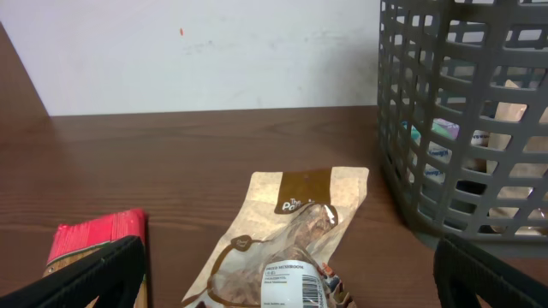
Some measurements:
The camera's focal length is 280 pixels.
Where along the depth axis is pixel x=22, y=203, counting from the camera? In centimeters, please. The distance between the lens and pixel x=22, y=203 is 39 cm.
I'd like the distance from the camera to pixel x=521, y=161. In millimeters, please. Relative to the camera, pixel x=521, y=161 sits at a depth of 191 mm.
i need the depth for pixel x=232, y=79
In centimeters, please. The distance between the lens and pixel x=232, y=79 is 59 cm.
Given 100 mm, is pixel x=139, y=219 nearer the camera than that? Nope.
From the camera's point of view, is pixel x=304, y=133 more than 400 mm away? Yep.
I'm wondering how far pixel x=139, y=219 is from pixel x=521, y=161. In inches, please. Going straight from pixel x=521, y=161 to pixel x=139, y=219 covers 14 in.
